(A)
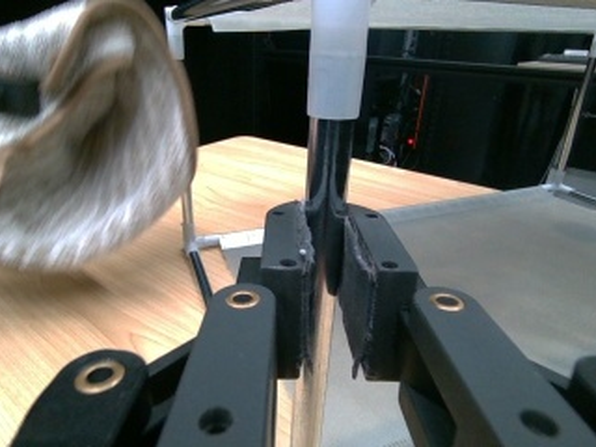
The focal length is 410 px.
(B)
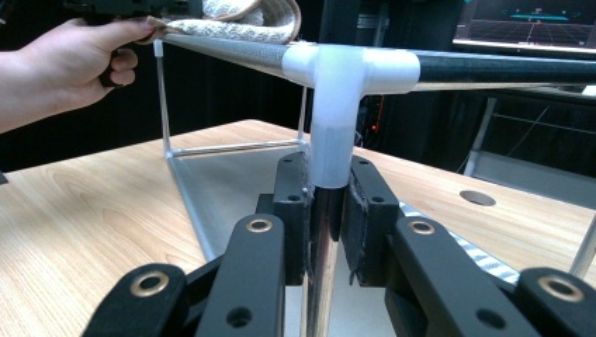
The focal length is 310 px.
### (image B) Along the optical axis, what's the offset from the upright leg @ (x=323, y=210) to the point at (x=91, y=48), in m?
0.227 metres.

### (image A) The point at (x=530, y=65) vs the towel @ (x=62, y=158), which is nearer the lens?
The towel @ (x=62, y=158).

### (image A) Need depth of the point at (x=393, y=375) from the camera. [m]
0.082 metres.

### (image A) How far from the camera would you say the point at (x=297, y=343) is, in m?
0.082 metres.

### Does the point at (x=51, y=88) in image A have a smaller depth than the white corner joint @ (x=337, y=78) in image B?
No.

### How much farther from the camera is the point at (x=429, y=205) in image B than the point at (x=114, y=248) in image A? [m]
0.138 metres.

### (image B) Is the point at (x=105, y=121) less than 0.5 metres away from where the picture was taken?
No.

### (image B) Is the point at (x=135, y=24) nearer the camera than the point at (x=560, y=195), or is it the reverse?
The point at (x=135, y=24).

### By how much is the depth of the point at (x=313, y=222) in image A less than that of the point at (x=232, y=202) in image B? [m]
0.303 metres.

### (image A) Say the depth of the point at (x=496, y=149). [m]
1.599 metres.

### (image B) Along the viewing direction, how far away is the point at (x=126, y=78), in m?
0.363 metres.

